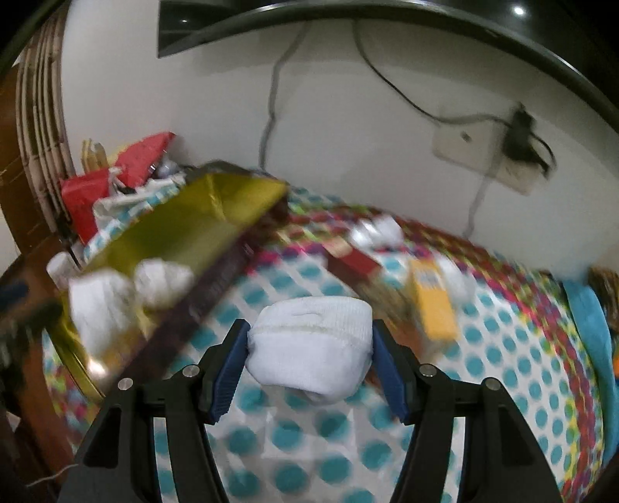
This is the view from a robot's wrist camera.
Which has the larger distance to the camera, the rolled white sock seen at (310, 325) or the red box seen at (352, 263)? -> red box
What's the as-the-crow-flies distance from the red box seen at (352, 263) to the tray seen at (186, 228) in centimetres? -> 24.4
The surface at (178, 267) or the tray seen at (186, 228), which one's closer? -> surface at (178, 267)
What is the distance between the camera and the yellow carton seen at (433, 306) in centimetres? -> 17.0
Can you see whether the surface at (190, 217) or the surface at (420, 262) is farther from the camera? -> surface at (190, 217)
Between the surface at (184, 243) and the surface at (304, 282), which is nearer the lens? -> surface at (304, 282)
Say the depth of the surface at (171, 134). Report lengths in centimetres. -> 47.0
